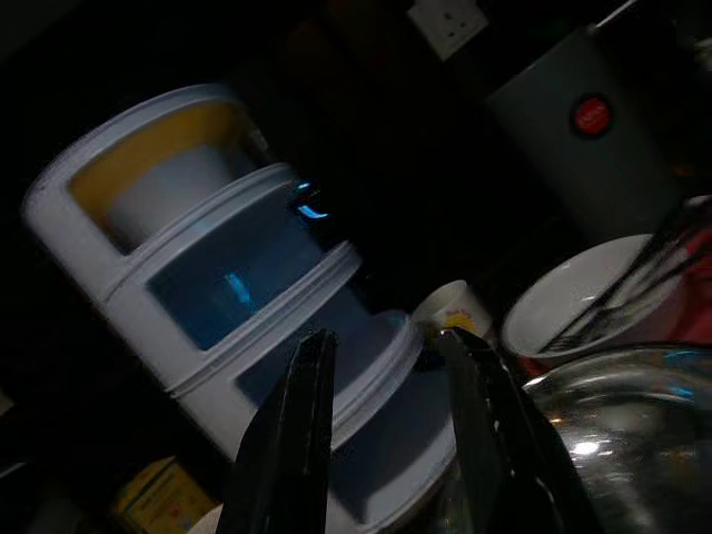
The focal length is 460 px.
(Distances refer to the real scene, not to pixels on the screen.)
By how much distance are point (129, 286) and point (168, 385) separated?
0.093 metres

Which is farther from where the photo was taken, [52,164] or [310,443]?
[52,164]

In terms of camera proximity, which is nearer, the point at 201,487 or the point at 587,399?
the point at 587,399

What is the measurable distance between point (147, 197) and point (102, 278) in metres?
0.087

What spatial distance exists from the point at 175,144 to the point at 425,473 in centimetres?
38.3

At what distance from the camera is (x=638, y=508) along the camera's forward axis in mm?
215

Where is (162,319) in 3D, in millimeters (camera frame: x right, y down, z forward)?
(-163, 45, 381)

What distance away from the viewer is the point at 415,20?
0.596 m

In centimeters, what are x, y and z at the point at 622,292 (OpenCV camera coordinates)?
(23.3, 2.3, 39.2)

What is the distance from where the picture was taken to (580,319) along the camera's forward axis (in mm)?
410

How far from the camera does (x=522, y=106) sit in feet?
1.618

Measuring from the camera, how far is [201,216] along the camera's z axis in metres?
0.383

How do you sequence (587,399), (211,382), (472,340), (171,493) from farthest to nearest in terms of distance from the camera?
(171,493), (211,382), (587,399), (472,340)

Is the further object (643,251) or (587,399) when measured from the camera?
(643,251)

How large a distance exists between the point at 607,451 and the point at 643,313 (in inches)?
5.74

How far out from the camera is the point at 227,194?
39.2 cm

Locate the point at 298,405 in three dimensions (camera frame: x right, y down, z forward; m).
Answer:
(-0.010, 0.024, 0.078)

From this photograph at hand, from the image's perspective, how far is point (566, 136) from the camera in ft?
1.584

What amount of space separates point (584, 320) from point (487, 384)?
1.212 ft

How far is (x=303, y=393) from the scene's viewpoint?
8.1cm

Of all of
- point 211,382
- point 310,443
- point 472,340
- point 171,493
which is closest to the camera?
point 310,443

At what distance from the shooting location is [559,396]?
0.277 meters

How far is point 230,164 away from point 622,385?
39.0 centimetres
